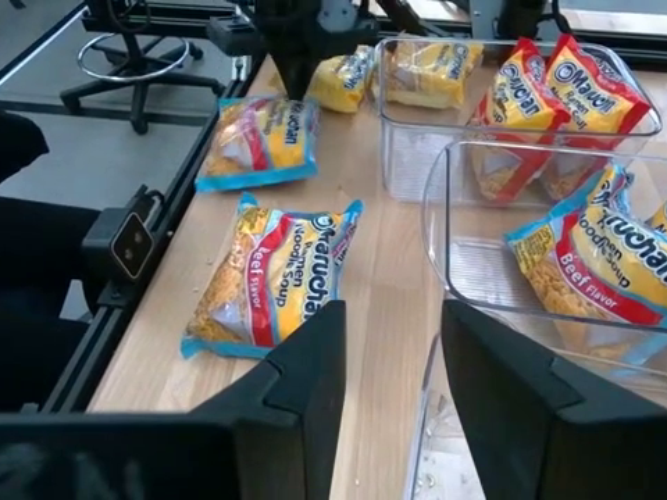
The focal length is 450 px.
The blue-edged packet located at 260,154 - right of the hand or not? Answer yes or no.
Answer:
No.
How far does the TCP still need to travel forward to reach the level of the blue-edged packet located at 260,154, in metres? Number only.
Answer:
0.350
